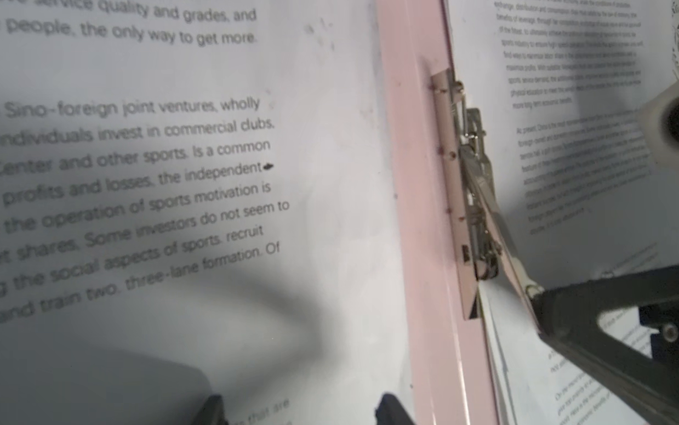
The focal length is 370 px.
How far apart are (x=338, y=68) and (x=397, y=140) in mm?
32

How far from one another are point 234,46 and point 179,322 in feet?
0.230

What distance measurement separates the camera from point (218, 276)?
94 millimetres

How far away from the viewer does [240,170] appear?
3.88 inches

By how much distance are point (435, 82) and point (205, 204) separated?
10.2cm

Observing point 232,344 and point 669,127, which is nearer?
point 232,344

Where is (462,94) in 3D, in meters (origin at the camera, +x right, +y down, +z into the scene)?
(0.048, -0.044, 0.153)

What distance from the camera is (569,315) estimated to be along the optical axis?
130 millimetres

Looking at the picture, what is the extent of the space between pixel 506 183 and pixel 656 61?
0.651ft

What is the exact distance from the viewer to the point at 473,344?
0.155 metres

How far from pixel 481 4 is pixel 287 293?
5.73 inches

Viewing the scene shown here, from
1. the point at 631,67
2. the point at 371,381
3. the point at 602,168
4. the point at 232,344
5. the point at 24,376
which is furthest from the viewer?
the point at 631,67

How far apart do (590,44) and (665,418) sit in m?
0.179

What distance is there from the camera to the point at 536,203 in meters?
0.185

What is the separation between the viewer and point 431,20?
15.0 centimetres

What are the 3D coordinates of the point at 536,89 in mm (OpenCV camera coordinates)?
(94, -56, 190)

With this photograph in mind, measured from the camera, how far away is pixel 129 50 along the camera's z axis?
3.28 inches

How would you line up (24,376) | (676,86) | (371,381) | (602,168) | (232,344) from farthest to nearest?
(602,168)
(676,86)
(371,381)
(232,344)
(24,376)

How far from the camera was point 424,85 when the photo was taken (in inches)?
5.73

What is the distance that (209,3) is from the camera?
95 mm

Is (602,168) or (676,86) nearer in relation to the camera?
(676,86)

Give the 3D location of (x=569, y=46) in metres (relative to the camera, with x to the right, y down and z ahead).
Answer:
(0.120, -0.083, 0.211)

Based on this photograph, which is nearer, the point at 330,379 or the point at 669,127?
the point at 330,379
